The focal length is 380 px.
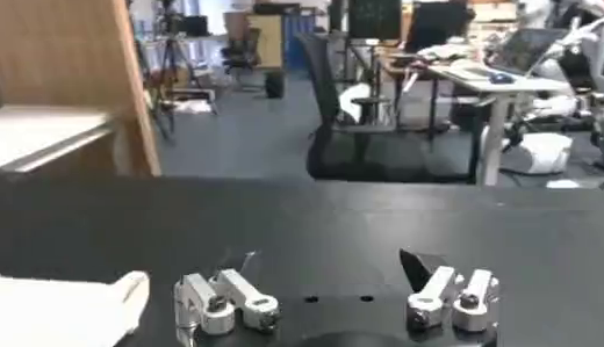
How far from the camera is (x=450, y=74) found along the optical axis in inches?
71.37

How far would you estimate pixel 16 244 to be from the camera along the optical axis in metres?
0.49

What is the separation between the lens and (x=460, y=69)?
1.99m

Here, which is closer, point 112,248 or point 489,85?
point 112,248

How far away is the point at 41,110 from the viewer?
1.29m

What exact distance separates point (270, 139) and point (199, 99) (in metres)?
1.86

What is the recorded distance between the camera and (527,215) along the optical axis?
0.52 m

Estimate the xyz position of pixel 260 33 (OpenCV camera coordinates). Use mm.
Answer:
(-716, -2444, 6573)

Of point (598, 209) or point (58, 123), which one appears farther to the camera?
point (58, 123)

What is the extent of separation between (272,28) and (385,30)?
4699mm

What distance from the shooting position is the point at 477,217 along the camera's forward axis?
1.703 ft

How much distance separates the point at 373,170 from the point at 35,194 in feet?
4.16

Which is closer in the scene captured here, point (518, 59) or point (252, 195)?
point (252, 195)

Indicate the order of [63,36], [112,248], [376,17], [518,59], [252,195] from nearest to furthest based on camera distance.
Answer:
[112,248] → [252,195] → [63,36] → [518,59] → [376,17]

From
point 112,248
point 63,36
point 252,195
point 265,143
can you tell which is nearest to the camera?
point 112,248

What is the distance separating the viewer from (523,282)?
0.39 metres

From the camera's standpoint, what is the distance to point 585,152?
2.87m

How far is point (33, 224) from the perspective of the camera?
53.8cm

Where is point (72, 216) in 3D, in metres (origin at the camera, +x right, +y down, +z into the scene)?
(-0.334, 0.062, 0.557)

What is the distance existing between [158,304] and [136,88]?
35.36 inches

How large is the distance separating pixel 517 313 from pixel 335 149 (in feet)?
4.46

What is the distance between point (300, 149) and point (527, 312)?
312.9 centimetres

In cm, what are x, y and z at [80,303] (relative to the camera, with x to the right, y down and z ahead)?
(-21.1, 12.4, 36.6)
